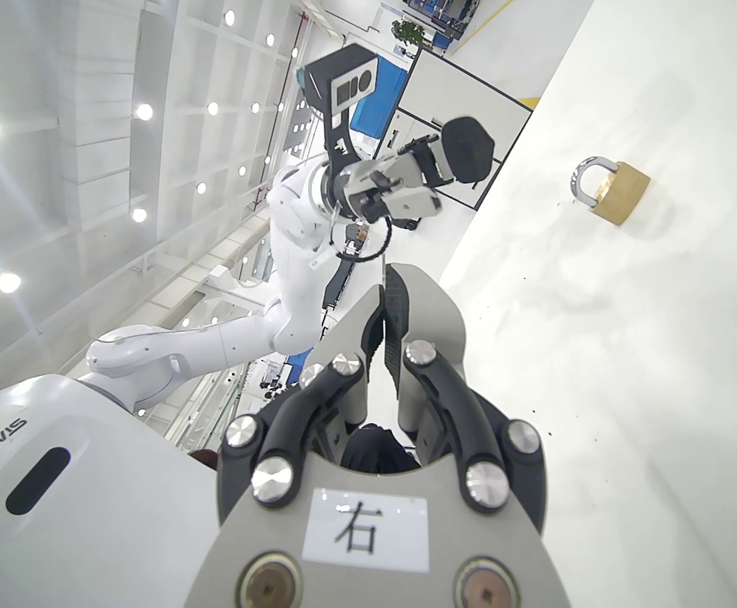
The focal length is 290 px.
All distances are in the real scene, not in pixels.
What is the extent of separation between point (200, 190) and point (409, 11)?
4.662 meters

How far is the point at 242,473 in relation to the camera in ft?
0.214

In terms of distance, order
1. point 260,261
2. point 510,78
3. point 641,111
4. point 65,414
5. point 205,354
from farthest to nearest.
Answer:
point 260,261 → point 510,78 → point 205,354 → point 65,414 → point 641,111

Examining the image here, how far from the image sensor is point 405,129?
5.850 ft

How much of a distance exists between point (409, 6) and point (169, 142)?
4461 millimetres

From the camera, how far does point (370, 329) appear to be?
10.5 cm

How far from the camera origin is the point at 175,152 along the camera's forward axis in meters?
3.629

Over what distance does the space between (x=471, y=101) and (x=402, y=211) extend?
1.950 metres

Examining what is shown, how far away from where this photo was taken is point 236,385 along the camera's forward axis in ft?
16.318

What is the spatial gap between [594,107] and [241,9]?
5254 mm

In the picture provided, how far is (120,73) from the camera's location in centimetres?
253.7

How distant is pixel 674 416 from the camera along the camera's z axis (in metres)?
0.162

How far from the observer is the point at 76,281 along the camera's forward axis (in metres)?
3.207

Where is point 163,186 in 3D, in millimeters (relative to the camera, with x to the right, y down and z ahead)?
(-2749, -1578, 3708)

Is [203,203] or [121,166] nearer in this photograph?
[121,166]

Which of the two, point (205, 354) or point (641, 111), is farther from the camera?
point (205, 354)

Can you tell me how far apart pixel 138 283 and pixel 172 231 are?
0.896m

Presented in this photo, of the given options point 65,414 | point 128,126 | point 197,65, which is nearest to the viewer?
point 65,414

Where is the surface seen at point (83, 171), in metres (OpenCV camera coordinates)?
(-2.934, -1.346, 2.700)

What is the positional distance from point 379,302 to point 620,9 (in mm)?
487

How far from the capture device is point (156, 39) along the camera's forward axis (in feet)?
8.792

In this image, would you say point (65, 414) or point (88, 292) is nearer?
point (65, 414)

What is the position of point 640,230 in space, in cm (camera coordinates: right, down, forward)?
(21.2, -5.7, 21.6)
